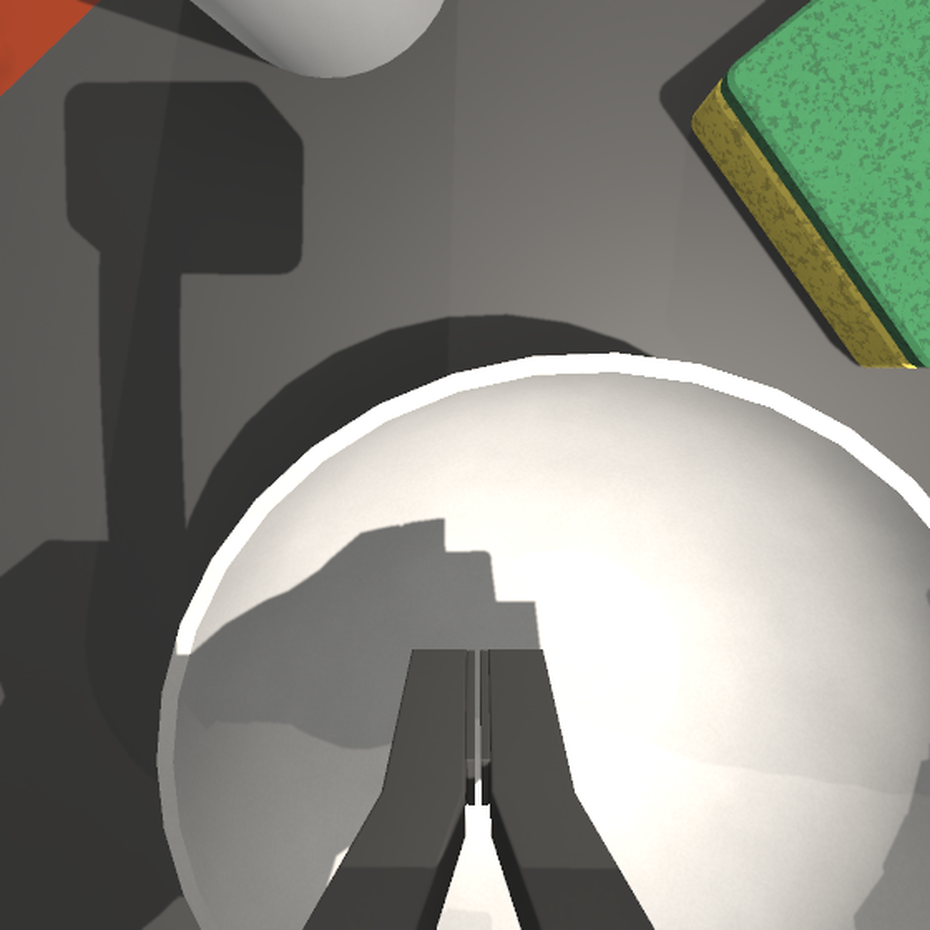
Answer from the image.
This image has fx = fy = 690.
1. Where's the bowl at (651, 611) relative to the claw, left or right? Answer in JSON.
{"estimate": "right"}
2. How much more must the gripper move forward for its fingers to be level with the bowl at (651, 611), in mm? Answer in JSON.
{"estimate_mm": 50}
3. Is the point at (892, 590) on the left or right of the gripper as seen in the photo? Answer in JSON.
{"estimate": "right"}
4. lateral offset of the point at (98, 844) from the gripper fingers, in mm? Answer in JSON. Positive means left.
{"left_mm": 102}
5. Sideways move to line up with the point at (323, 530), please. I need it in mm. Answer in JSON. Count left as positive.
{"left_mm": 32}
